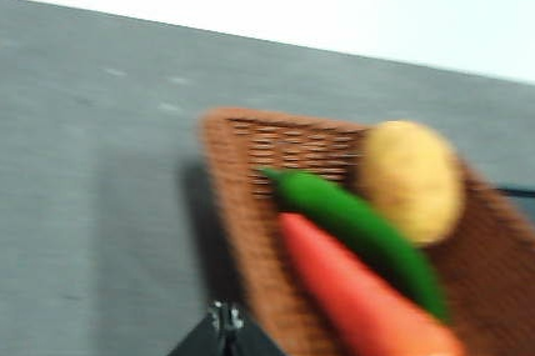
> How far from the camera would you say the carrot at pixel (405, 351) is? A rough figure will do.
That's 25 cm.
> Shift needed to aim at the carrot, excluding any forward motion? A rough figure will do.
The offset is 8 cm to the right and 7 cm down.
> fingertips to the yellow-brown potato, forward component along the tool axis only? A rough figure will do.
Around 23 cm forward.
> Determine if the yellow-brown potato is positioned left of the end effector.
No.
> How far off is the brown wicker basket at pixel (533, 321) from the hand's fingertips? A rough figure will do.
About 25 cm from the brown wicker basket.
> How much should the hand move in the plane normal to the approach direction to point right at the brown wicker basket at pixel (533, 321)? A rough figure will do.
Aligning the claw with the brown wicker basket at pixel (533, 321) in the end effector's frame takes 17 cm to the right and 9 cm down.
